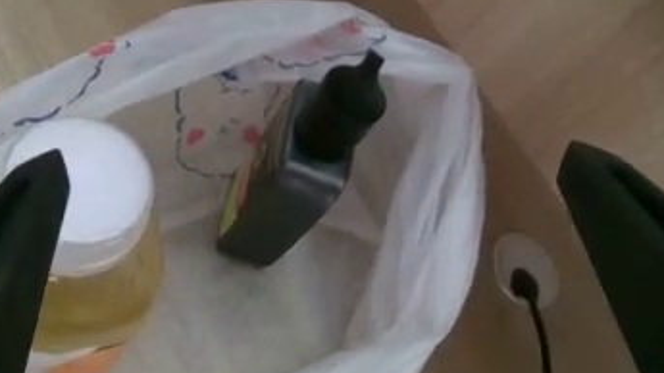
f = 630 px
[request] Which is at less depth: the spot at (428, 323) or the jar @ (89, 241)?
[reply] The jar @ (89, 241)
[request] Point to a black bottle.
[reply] (293, 185)
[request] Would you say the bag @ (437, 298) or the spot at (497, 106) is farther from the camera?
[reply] The spot at (497, 106)
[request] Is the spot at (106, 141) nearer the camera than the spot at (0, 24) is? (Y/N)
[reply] Y
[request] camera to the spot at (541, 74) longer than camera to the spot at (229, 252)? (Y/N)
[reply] Y
